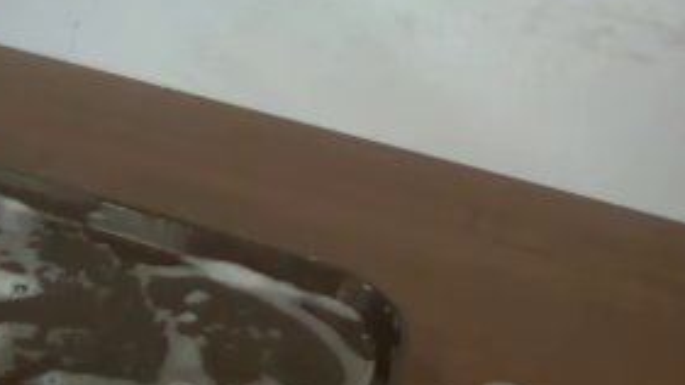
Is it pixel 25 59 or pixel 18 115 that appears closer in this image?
pixel 18 115

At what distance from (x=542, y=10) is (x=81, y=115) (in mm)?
345

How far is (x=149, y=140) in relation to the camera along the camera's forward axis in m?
0.570

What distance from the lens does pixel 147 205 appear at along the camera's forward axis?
48.4cm

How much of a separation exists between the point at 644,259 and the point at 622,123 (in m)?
0.109

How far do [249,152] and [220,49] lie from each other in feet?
0.360

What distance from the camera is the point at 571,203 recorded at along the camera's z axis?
0.610 meters

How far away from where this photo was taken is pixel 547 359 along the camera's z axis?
0.425 meters

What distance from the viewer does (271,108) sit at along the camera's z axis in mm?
654

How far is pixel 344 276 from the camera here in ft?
1.408

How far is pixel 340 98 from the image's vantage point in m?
0.638

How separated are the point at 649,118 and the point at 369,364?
32.6 cm

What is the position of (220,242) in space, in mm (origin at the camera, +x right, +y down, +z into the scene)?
(-69, 28, 442)

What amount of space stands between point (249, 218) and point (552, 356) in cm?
19.8

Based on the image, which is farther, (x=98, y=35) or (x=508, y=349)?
(x=98, y=35)

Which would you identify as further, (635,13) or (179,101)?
(179,101)

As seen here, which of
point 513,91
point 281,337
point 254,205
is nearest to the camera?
point 281,337

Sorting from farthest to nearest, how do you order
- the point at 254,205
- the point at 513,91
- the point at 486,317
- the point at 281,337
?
the point at 513,91, the point at 254,205, the point at 486,317, the point at 281,337

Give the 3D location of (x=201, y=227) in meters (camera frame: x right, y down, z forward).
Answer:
(-0.080, 0.020, 0.446)

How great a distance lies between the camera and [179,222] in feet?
1.456

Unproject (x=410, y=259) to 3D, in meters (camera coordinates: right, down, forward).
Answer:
(0.042, 0.042, 0.492)

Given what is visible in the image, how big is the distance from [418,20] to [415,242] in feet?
0.599

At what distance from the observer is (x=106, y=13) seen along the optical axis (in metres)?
0.649
